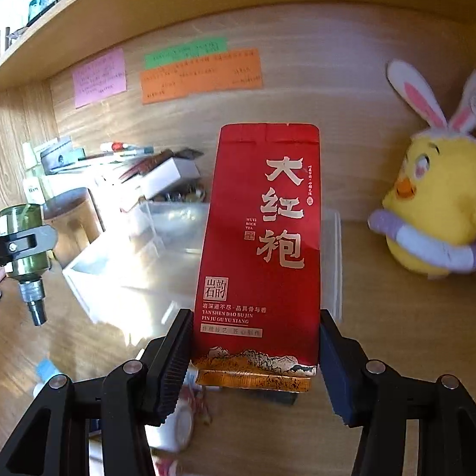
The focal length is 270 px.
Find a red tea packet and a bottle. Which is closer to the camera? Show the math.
Red tea packet: pixel (265, 223), depth ~ 11.9 cm
Bottle: pixel (26, 219), depth ~ 14.1 cm
Compare the depths: 11.9 < 14.1
Closer: red tea packet
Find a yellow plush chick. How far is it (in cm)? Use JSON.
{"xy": [440, 206], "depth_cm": 21.4}
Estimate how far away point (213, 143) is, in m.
0.395
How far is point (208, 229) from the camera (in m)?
0.122
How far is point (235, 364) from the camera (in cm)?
10.2
